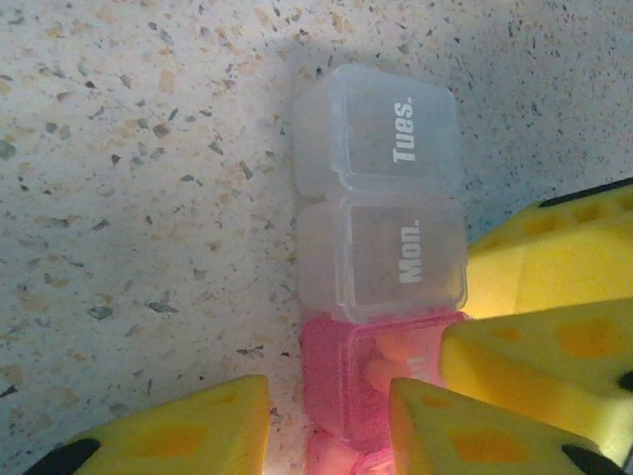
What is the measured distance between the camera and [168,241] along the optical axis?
93mm

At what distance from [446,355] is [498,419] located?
24mm

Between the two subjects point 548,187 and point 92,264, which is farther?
point 548,187

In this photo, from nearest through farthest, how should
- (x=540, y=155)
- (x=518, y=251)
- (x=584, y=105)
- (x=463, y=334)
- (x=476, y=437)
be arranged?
1. (x=476, y=437)
2. (x=463, y=334)
3. (x=518, y=251)
4. (x=540, y=155)
5. (x=584, y=105)

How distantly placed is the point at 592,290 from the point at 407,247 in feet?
0.170

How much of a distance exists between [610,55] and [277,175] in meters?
0.204

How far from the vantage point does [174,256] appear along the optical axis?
0.306ft

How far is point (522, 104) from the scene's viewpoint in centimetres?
16.7

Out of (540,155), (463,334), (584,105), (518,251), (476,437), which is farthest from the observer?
(584,105)

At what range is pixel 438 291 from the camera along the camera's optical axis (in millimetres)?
106

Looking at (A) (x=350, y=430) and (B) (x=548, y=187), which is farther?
(B) (x=548, y=187)

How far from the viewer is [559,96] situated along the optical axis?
0.182 m

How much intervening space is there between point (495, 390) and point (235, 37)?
0.099 meters

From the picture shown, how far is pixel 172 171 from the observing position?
94 mm

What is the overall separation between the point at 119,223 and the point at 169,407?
0.127 feet

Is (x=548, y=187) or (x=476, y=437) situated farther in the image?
(x=548, y=187)

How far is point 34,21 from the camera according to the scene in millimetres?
83

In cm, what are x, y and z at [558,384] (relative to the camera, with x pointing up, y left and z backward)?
(-2.5, -4.0, -6.9)

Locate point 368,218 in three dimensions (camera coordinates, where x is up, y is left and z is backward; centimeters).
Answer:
(0.4, -1.2, -9.6)

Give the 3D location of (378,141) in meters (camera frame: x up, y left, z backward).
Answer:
(0.023, -0.014, -0.099)

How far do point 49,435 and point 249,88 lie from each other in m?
0.086

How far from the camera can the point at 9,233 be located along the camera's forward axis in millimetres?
78

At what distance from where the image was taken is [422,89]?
4.24 inches
